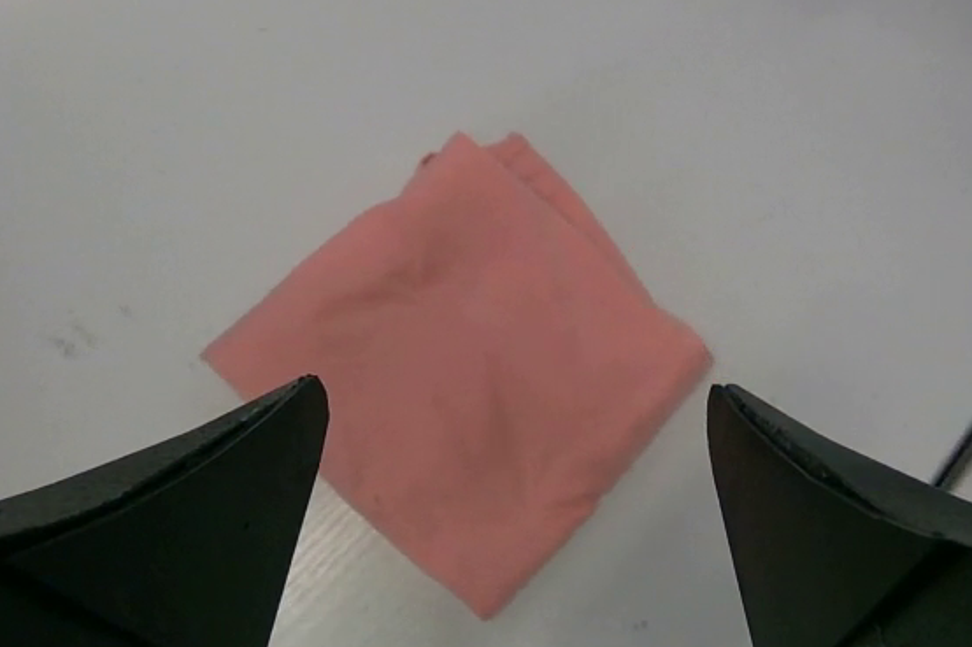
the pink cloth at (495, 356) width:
23.4 cm
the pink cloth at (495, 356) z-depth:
40.4 cm
